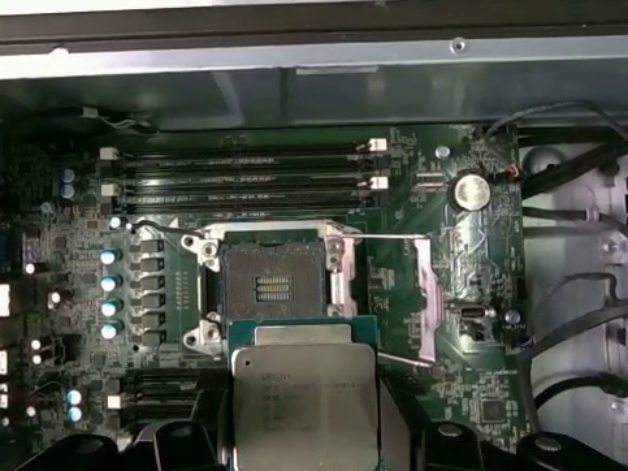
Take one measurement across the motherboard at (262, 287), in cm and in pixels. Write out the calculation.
Real size ≈ 28.3 cm
Endpoints: (12, 287), (524, 287)
Apparent size = 524 - 12 = 512 px
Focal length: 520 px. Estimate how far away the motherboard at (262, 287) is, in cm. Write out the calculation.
Depth = focal length × real size / apparent size = 520 × 28.3 / 512 = 28.7 cm
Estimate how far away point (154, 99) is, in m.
0.237
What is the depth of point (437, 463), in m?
0.097
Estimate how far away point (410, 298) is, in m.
0.290
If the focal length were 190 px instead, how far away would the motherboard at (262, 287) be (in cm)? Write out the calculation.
Depth = focal length × real size / apparent size = 190 × 28.3 / 512 = 10.5 cm
